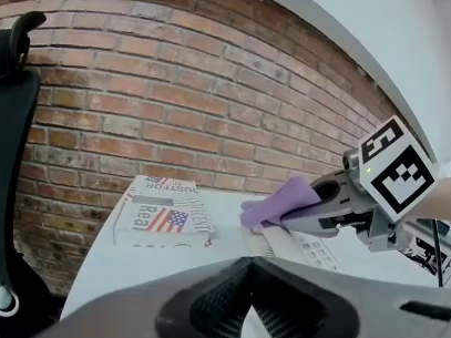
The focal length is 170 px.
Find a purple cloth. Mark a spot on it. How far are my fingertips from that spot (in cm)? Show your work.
Where the fingertips would meet: at (259, 252), depth ≈ 11.0 cm
Purple cloth: at (296, 194), depth ≈ 21.2 cm
Ahead = object depth - fingertip depth = 21.2 - 11.0 = 10.2 cm
Right of the fingertips ≈ 5.5 cm
Down from the fingertips ≈ -2.9 cm
Total distance = sqrt(ahead^2 + right^2 + down^2) = sqrt(10.2^2 + 5.5^2 + (-2.9)^2) = 11.9 cm
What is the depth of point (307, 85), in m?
0.589
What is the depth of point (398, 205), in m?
0.130
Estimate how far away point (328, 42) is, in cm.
55.9
